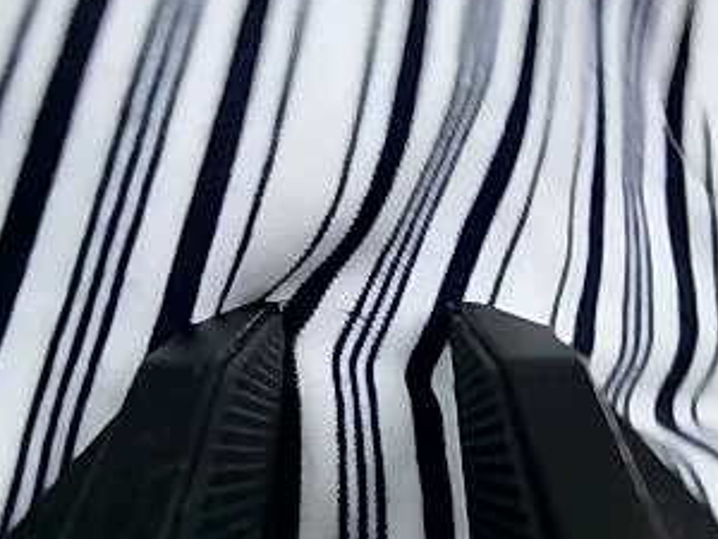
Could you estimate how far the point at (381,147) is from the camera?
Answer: 4.1 inches.
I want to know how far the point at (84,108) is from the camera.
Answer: 3.4 inches.
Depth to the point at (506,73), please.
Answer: 4.6 inches.
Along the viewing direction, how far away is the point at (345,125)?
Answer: 4.0 inches.
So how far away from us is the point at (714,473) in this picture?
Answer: 4.5 inches.
